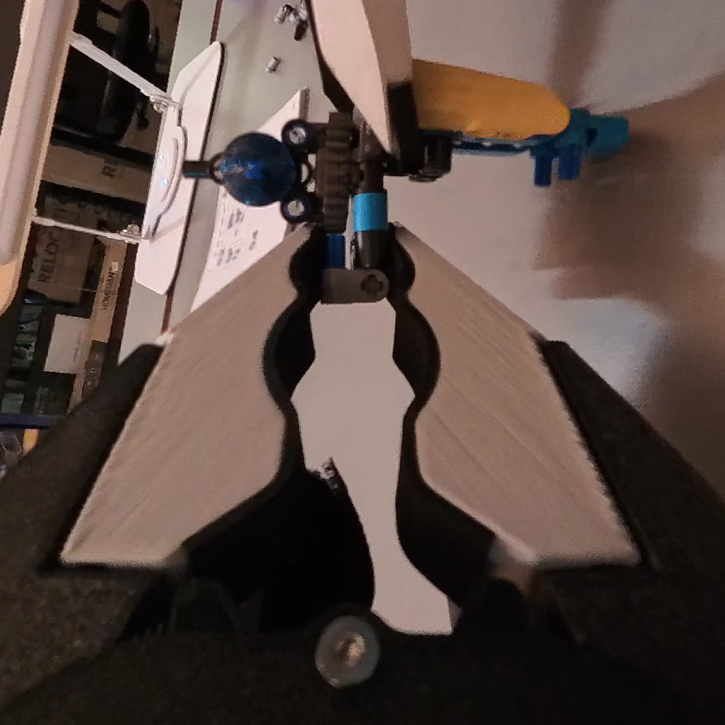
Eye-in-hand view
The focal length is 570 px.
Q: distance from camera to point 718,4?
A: 12.0 cm
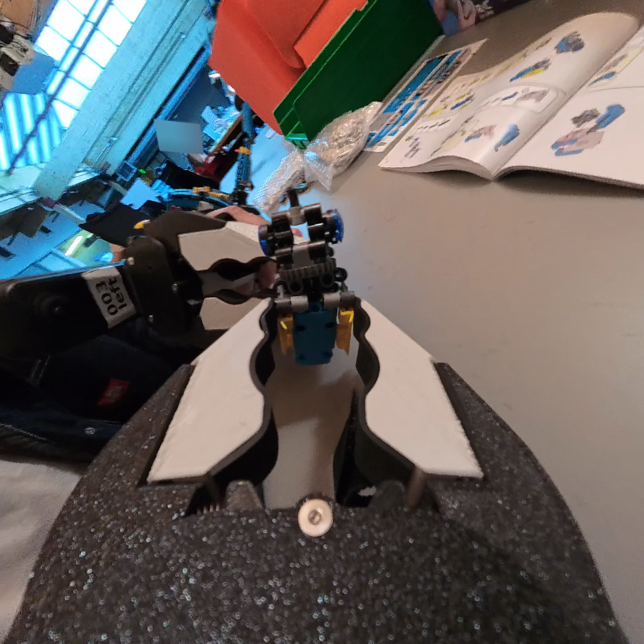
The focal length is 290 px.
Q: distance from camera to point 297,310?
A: 14.1 cm
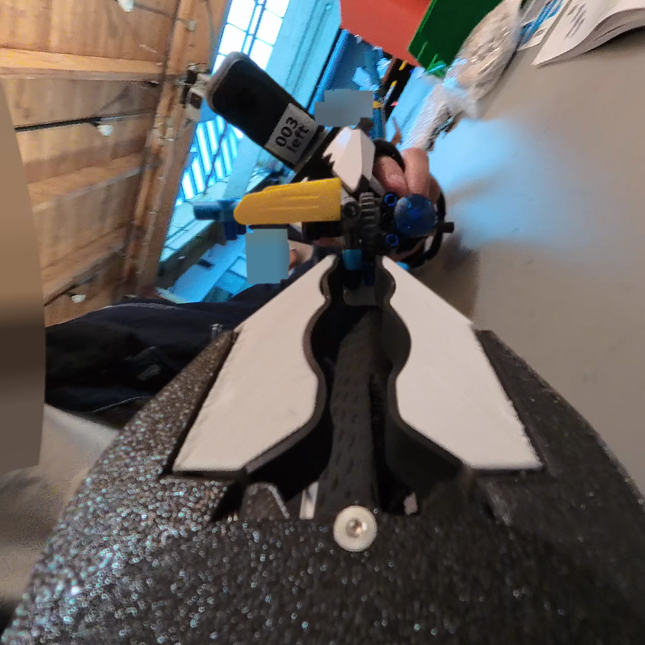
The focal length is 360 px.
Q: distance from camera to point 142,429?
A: 7.6 cm
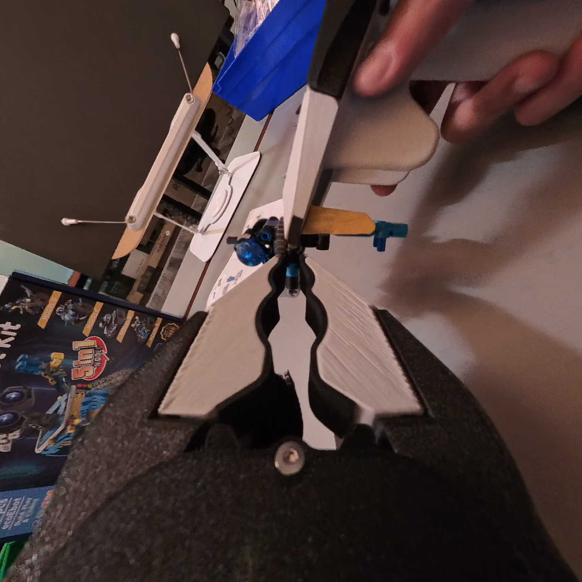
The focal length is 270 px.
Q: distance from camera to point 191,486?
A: 4.9 cm
